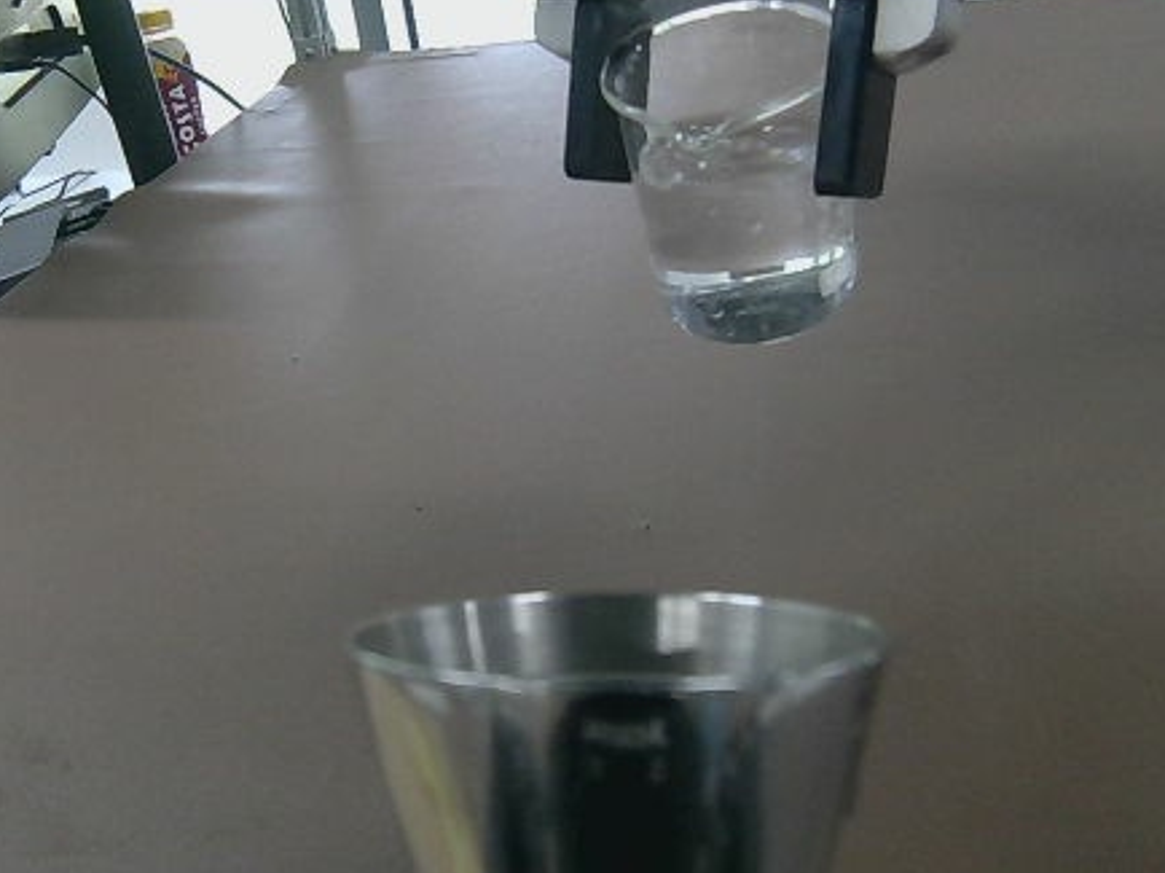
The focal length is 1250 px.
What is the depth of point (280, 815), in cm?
37.3
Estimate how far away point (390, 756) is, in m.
0.104
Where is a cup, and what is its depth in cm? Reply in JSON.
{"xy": [710, 226], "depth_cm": 24.9}
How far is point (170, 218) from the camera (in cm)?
88.3
